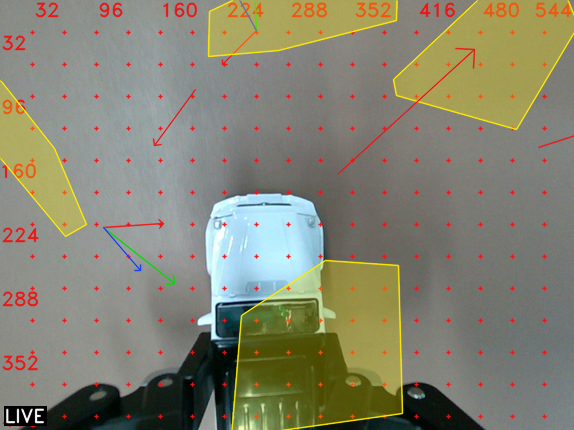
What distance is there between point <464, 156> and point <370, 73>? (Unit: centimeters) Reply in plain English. That's roughly 6.2 cm.
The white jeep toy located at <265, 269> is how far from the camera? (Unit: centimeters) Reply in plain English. Looks like 13.6 cm.
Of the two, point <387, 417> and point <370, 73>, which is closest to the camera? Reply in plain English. Point <387, 417>, I think.
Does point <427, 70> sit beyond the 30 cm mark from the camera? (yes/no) no
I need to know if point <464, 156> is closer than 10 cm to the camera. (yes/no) no
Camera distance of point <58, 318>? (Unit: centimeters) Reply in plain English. I'd say 16.2 cm.
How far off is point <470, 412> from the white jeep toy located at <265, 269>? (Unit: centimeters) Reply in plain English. They're about 15.2 cm apart.
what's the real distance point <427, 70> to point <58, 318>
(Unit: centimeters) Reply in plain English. Estimated: 21.1 cm.
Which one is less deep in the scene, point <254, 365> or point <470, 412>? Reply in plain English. Looks like point <254, 365>.
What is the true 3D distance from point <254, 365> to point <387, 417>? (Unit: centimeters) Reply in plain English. Best guess: 4.9 cm.
